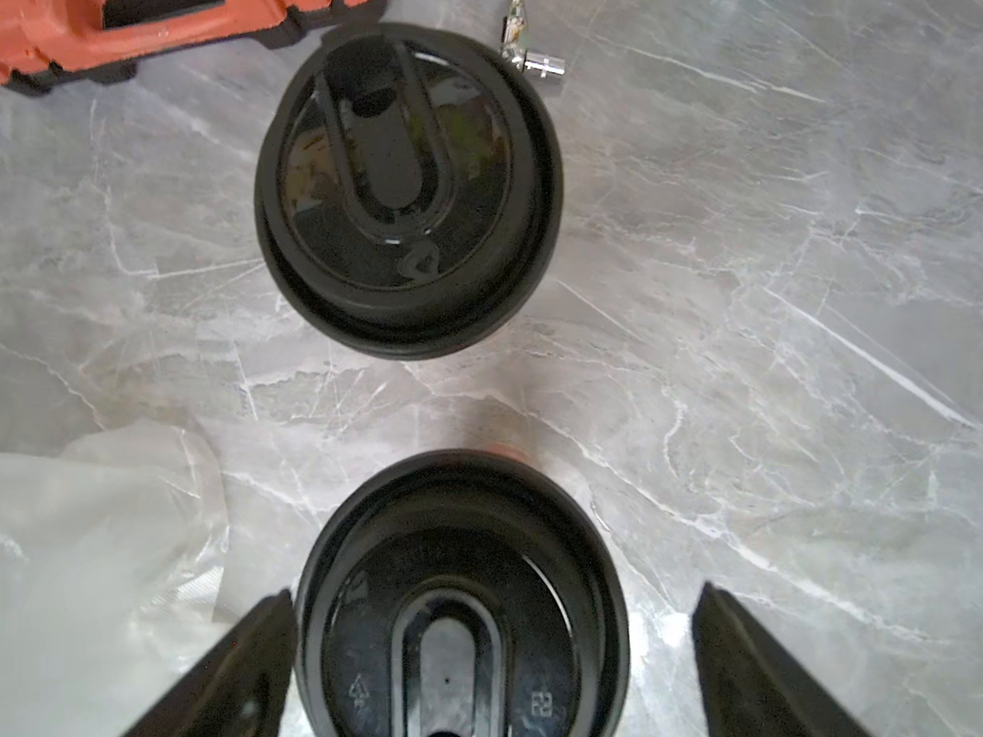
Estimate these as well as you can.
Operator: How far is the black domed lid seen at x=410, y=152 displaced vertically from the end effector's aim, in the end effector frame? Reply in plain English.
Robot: Jog 2.8 in up.
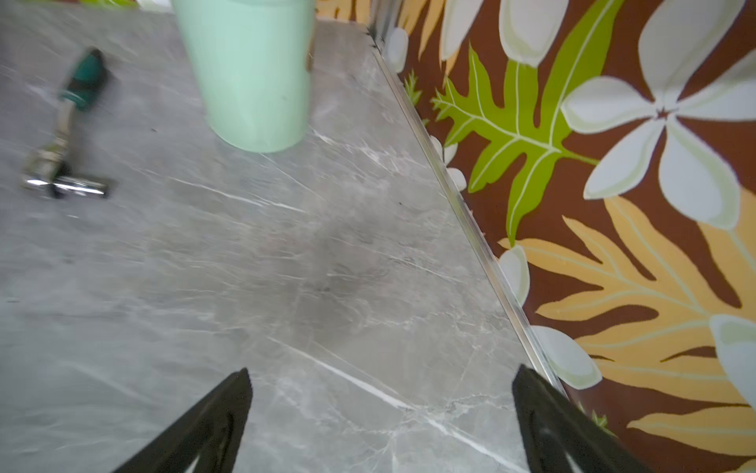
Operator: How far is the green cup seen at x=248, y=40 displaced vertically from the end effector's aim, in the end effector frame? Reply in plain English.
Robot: Jog 4.7 in up.
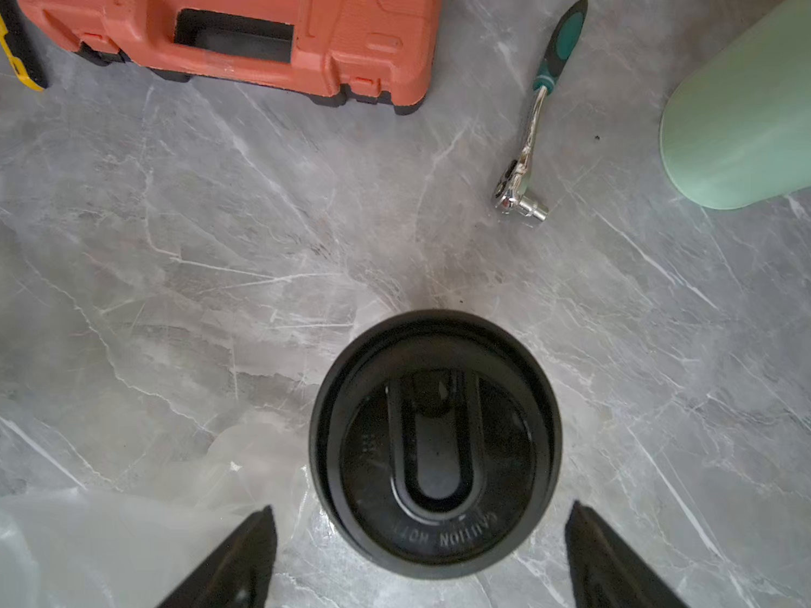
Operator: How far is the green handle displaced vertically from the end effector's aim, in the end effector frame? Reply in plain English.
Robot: Jog 5.8 in up.
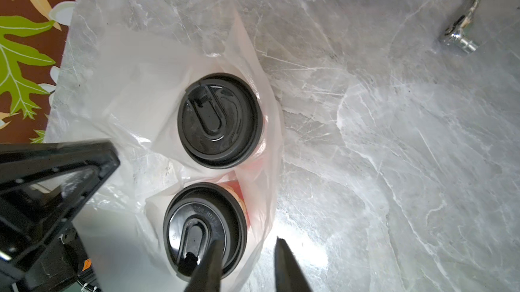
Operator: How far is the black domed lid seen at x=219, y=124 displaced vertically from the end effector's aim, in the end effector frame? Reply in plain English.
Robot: Jog 0.6 in up.
